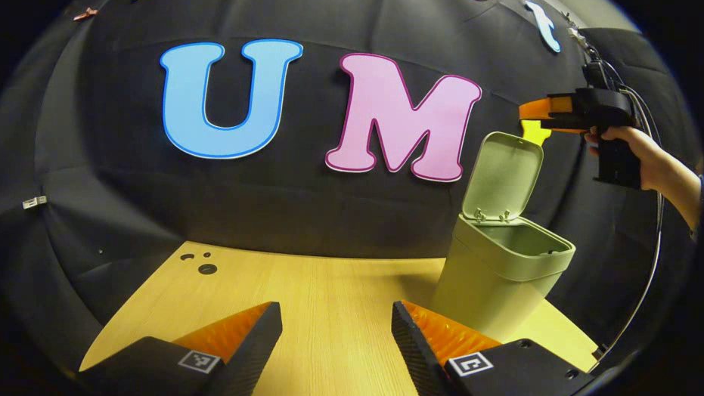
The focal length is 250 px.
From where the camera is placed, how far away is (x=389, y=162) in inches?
21.83

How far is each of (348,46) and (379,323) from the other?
69.0 centimetres

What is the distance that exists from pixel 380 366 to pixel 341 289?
0.874 ft

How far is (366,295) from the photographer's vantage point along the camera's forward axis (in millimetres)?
562

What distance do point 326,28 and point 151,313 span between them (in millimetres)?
811

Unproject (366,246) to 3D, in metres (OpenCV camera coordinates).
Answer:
(0.041, 0.156, 0.670)

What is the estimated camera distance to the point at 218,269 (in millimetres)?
567

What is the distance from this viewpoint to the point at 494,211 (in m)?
0.47

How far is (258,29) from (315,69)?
0.18m

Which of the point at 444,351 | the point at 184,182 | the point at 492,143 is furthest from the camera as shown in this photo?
the point at 184,182

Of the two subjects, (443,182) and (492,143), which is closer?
(492,143)

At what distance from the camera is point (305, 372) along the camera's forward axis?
12.20 inches

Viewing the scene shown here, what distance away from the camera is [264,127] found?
47.1 cm

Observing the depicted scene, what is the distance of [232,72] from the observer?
40.7 centimetres

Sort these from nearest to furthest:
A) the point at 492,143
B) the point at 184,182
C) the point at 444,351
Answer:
the point at 444,351
the point at 492,143
the point at 184,182

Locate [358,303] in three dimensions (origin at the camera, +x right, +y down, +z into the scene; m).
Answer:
(0.019, 0.285, 0.528)

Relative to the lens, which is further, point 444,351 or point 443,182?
point 443,182

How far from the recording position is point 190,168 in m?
0.48

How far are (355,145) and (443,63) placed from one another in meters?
0.33

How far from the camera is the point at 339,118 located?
0.50 m

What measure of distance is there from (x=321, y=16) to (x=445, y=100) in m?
0.37

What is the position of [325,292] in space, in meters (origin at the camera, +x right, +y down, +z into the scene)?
(-0.063, 0.267, 0.555)

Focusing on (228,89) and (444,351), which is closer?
(444,351)
